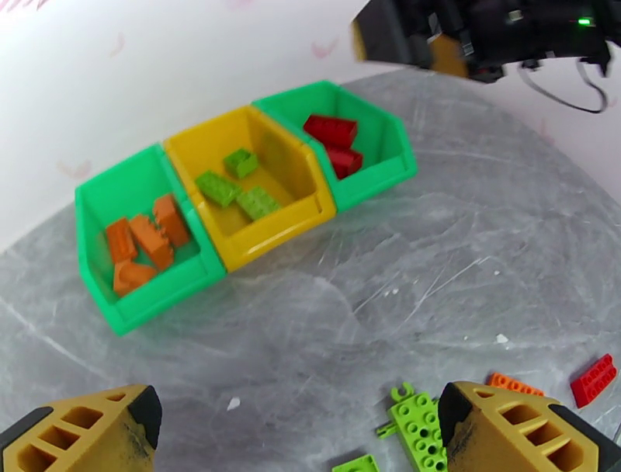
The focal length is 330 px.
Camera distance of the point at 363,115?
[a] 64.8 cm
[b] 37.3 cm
[b]
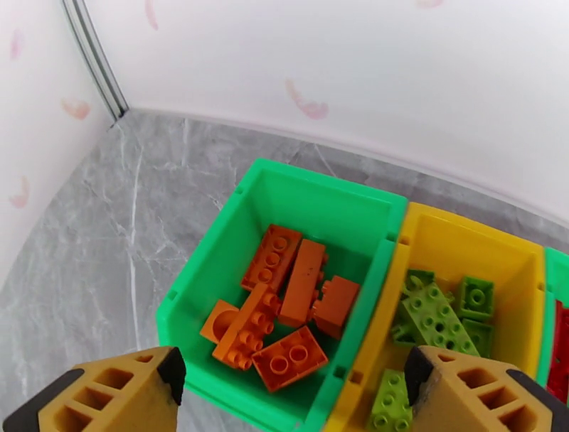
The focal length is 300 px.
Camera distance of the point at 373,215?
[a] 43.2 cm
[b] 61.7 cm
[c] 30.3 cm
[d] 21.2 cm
[d]
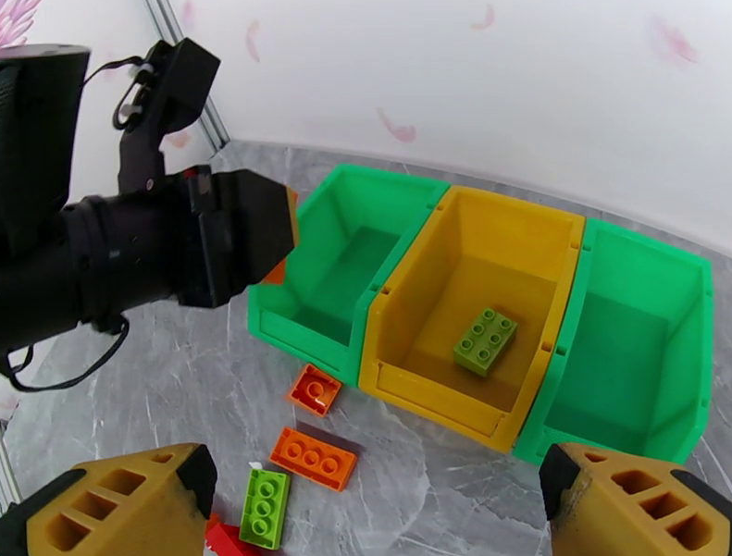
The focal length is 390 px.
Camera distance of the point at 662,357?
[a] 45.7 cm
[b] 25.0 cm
[b]
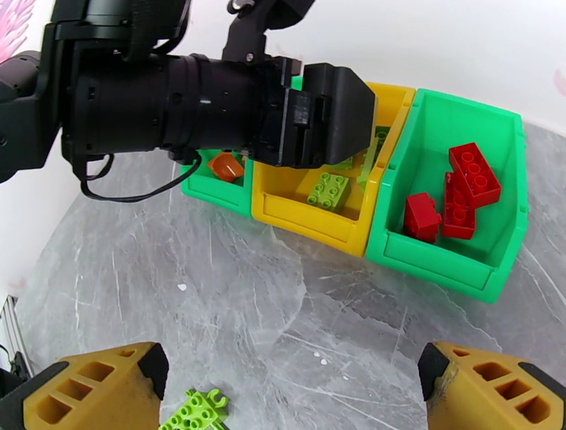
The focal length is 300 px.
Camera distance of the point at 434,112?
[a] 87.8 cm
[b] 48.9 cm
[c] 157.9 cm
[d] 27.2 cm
[d]
